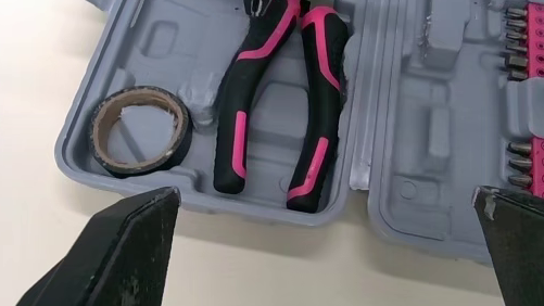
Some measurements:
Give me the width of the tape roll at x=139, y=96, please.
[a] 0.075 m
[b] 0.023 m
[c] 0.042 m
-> [c]
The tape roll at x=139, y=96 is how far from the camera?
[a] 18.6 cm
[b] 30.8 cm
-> [a]
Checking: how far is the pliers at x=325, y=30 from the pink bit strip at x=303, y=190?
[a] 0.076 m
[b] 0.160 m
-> [a]
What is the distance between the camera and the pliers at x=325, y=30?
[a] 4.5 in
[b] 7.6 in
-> [b]
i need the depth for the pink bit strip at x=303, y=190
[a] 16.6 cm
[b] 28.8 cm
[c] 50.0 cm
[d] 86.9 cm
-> [a]
